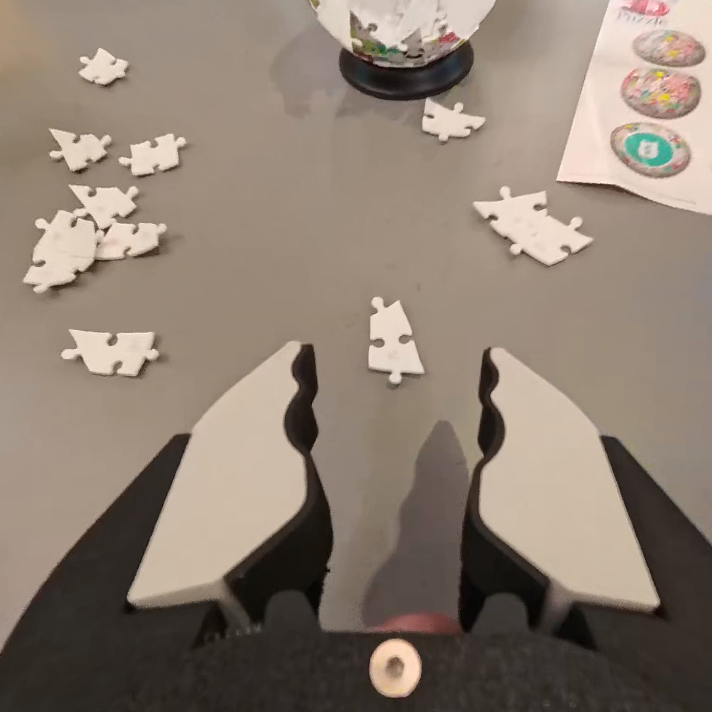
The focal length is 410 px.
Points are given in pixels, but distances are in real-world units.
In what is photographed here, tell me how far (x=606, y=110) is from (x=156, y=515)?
313mm

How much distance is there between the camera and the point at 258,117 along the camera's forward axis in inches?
11.22

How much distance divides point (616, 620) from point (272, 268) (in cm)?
20.8

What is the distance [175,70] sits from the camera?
0.32 meters

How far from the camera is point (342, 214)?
0.24 metres

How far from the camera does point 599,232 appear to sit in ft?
0.69

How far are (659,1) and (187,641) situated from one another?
448mm

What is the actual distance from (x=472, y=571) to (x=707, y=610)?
0.04 m

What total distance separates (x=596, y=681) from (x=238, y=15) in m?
0.43

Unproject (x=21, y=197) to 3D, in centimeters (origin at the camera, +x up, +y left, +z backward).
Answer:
(9.1, 19.4, -27.4)

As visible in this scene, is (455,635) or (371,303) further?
(371,303)

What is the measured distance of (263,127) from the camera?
0.28m

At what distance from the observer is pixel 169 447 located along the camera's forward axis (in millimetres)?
90

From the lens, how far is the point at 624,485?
72 mm

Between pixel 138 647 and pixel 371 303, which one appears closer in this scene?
pixel 138 647

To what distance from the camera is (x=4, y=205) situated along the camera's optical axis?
273mm

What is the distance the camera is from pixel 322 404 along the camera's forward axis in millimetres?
186

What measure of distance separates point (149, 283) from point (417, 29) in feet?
0.65

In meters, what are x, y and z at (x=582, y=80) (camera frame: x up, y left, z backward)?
(0.178, -0.148, -0.265)

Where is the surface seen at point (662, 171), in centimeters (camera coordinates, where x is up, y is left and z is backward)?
(10.3, -17.4, -22.2)
